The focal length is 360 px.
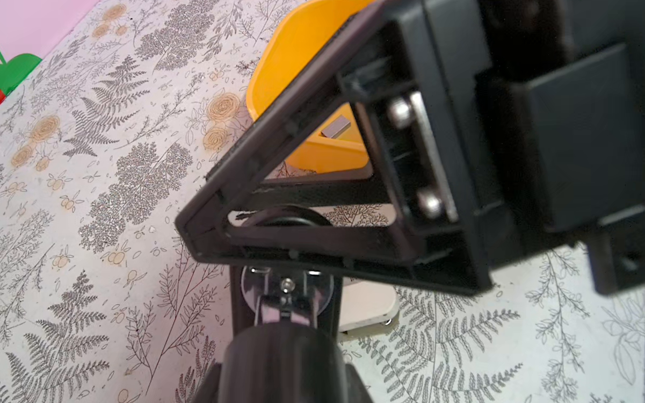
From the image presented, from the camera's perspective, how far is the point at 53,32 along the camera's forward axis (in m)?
0.52

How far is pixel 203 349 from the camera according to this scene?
273 mm

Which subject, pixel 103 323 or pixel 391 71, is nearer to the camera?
pixel 391 71

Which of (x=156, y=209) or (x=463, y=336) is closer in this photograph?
(x=463, y=336)

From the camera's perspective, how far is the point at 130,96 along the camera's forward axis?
417 millimetres

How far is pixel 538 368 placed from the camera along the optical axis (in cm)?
24.6

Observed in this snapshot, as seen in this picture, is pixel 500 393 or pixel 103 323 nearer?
pixel 500 393

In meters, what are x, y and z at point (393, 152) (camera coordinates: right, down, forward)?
(0.015, -0.010, 0.083)

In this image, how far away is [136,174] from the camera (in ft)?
1.18

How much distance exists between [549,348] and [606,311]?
44 millimetres

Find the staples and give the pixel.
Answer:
(335, 128)

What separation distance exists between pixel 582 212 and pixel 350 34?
0.169 feet

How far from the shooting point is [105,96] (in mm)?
424

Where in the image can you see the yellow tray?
(302,33)

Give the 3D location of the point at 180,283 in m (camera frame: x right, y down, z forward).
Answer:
(-0.122, 0.064, 0.298)

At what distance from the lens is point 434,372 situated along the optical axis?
25.0 cm

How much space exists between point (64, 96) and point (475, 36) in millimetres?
533

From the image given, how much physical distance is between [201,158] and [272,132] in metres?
0.30

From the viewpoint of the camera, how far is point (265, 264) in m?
0.10
